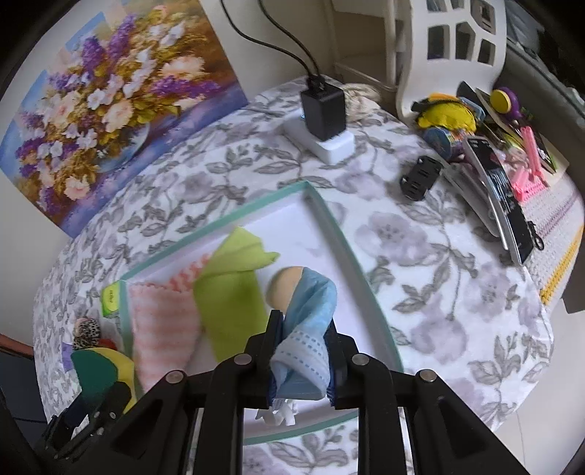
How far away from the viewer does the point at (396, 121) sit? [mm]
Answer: 290 millimetres
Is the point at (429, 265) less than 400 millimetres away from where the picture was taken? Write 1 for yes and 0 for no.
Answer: 1
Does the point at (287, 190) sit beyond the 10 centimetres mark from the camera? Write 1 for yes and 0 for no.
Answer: 1
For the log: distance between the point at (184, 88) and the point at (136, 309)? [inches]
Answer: 15.6 inches
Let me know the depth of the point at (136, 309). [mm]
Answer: 188 millimetres
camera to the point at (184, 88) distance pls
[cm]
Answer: 30.0 centimetres
